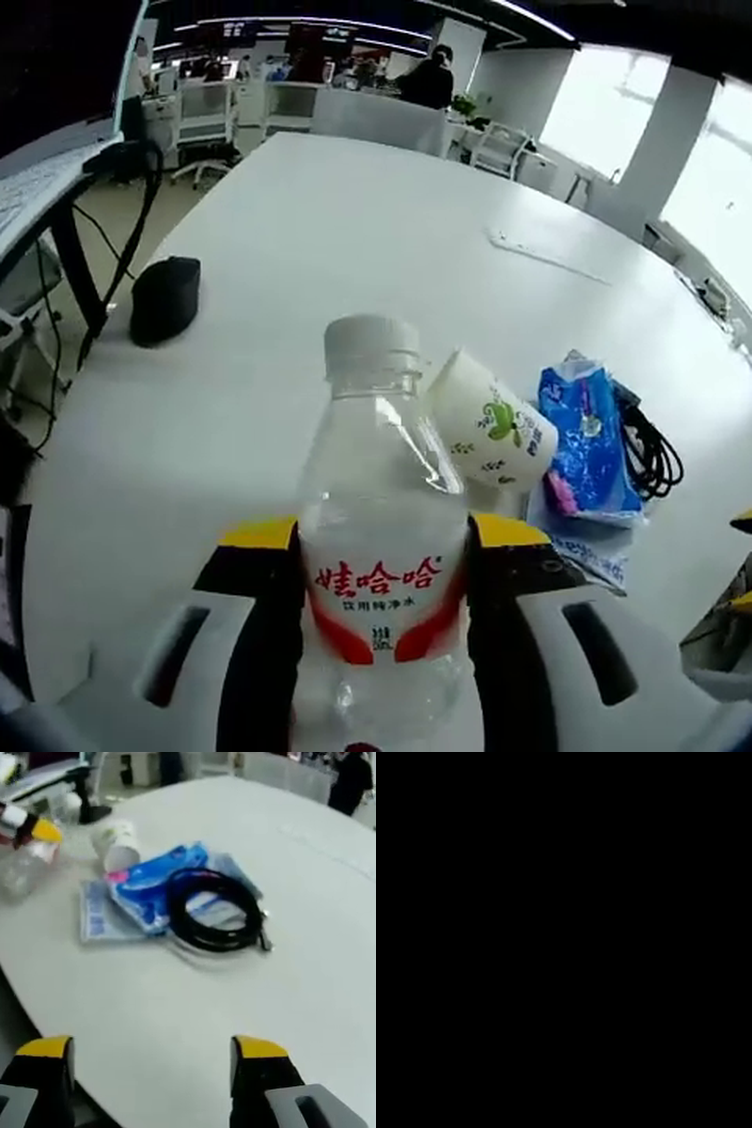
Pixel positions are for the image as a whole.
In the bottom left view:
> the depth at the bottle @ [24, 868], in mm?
Maybe 246 millimeters.
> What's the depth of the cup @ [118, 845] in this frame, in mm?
267 millimeters from the camera.
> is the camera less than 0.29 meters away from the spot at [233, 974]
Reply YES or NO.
YES.
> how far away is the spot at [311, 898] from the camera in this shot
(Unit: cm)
About 29 centimeters from the camera.
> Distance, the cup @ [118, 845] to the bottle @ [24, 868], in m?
It's about 0.14 meters.
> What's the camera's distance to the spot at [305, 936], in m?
Roughly 0.25 meters from the viewpoint.
